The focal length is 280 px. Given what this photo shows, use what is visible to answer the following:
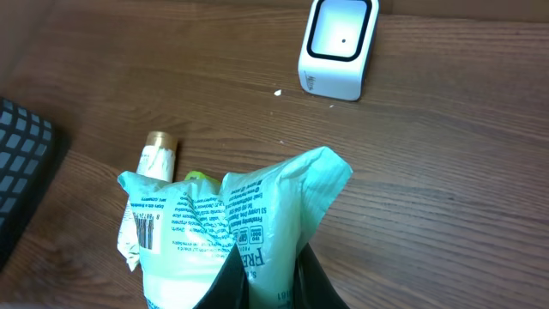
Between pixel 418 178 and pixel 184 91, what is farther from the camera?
pixel 184 91

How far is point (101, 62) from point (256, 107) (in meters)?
0.42

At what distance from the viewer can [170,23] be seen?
59.2cm

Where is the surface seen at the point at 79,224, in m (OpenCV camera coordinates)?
(-0.341, 0.126, 0.489)

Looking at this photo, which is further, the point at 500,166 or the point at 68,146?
the point at 68,146

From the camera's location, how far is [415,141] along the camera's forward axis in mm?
361

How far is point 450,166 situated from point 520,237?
0.10 metres

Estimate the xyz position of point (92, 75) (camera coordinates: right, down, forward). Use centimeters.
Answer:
(-40.3, -17.5, 61.8)

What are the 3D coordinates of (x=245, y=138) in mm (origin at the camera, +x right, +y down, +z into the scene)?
(-41, -23, 441)

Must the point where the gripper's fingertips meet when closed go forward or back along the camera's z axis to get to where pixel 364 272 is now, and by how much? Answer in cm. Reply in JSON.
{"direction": "forward", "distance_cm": 23.5}

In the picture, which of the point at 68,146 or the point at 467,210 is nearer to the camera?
the point at 467,210

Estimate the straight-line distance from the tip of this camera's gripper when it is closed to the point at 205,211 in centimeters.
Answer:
2.8

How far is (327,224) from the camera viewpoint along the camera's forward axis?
0.36 meters

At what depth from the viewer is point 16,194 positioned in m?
0.49

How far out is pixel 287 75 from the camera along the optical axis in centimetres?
45.6

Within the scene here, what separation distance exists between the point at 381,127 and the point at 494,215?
161mm

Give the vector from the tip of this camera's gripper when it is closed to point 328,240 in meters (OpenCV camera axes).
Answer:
(0.072, 0.076, 0.259)

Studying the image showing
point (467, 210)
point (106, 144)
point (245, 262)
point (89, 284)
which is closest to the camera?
point (245, 262)

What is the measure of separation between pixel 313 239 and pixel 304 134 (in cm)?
14.9

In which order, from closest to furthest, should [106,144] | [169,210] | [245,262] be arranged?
[245,262], [169,210], [106,144]

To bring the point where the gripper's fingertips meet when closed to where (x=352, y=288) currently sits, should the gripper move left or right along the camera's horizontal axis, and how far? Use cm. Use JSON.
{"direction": "right", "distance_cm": 9.5}

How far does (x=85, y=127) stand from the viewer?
56.7 cm

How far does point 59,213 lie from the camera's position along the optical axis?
51.3 cm

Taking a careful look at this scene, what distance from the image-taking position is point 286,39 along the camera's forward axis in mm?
482

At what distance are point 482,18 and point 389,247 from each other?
0.35 meters

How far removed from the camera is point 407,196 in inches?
13.47

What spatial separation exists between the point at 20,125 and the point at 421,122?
2.081 feet
